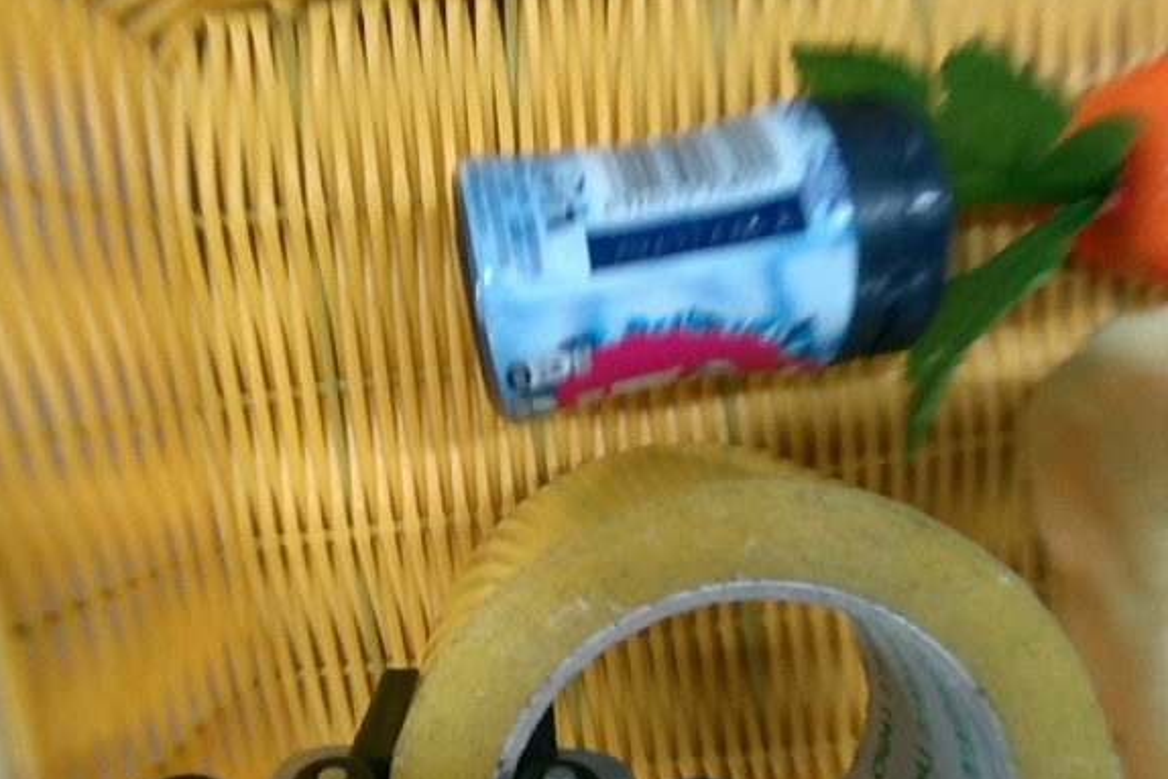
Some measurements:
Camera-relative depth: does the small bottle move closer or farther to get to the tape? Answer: farther
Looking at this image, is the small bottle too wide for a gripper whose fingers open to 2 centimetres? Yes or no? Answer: Yes
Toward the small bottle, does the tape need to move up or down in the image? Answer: up
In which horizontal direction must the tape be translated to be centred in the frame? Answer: left
